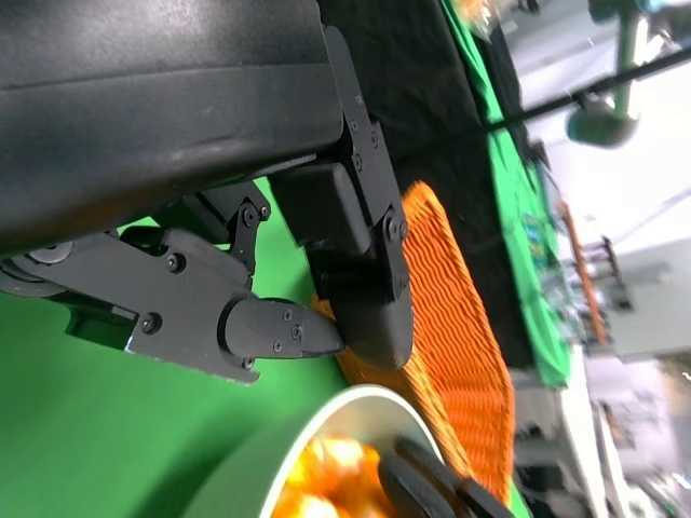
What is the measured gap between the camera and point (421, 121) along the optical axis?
0.837 m

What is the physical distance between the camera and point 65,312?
0.189m

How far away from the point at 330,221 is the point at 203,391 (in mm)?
178

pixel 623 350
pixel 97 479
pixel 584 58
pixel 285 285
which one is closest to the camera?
pixel 97 479

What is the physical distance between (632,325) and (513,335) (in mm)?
604

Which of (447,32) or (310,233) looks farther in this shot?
(447,32)

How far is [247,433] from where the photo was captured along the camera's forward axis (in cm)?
26.0

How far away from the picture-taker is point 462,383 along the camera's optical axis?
479 millimetres

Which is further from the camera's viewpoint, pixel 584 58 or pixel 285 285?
pixel 584 58

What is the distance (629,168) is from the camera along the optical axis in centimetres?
178.0

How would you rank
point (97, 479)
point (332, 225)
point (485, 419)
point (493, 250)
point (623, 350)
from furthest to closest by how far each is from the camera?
point (623, 350)
point (493, 250)
point (485, 419)
point (97, 479)
point (332, 225)

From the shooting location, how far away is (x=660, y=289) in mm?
1345

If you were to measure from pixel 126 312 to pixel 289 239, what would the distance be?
0.861 ft

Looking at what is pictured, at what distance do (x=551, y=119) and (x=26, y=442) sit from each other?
1979 millimetres

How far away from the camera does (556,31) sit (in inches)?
60.87

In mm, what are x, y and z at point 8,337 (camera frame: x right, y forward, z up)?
(-140, 169, -31)

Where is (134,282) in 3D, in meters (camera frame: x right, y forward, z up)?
(-0.041, 0.078, -0.004)

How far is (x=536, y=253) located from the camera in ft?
3.260

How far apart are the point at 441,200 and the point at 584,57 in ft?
3.741

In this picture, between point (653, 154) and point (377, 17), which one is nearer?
point (377, 17)

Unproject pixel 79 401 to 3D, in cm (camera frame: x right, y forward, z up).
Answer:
(-12.2, 18.6, -6.3)

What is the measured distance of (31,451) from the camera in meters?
0.168

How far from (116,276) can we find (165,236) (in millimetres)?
14
